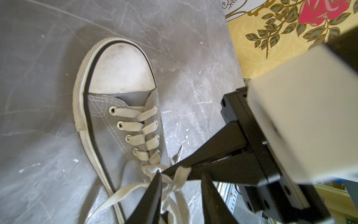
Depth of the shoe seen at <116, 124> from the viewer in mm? 127 mm
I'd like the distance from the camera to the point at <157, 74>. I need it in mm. 206 mm
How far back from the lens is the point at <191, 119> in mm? 264 mm
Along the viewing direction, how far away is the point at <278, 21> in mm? 405 mm
